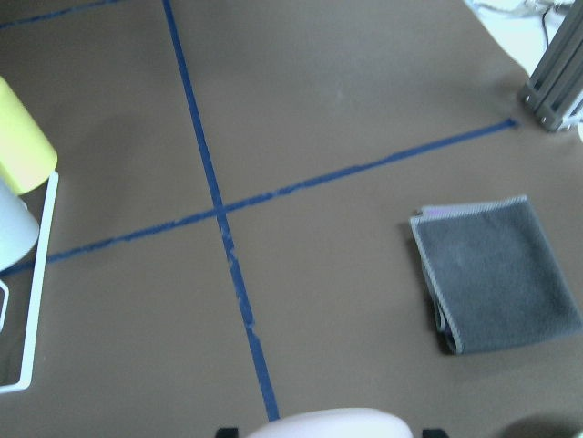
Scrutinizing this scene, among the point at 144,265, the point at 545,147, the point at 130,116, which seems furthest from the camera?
the point at 130,116

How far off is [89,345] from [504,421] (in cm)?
36.1

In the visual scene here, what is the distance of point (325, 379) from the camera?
0.36 meters

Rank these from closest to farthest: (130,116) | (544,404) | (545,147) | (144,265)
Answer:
(544,404)
(144,265)
(545,147)
(130,116)

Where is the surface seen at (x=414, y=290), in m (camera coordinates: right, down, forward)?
(0.115, 0.068, 0.395)

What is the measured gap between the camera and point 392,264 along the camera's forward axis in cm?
40.8

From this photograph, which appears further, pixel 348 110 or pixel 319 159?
pixel 348 110

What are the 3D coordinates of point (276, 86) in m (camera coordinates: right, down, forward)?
(-0.020, -0.165, 0.528)

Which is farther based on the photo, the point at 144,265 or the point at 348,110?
the point at 348,110

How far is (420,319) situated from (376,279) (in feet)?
0.17

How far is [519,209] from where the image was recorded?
0.41 metres

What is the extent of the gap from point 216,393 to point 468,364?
217 millimetres

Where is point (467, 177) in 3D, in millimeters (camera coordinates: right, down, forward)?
(188, -43, 452)

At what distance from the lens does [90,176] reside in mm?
472

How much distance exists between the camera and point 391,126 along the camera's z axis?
0.49m

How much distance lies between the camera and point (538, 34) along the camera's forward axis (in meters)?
0.70

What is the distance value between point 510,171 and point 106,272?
1.421 ft

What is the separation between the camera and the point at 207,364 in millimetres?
369

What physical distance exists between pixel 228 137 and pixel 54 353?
0.28 m

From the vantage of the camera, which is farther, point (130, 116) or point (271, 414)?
point (130, 116)

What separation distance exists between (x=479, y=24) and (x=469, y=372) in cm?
45.7

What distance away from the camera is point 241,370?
14.41 inches

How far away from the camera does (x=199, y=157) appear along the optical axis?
1.572 feet
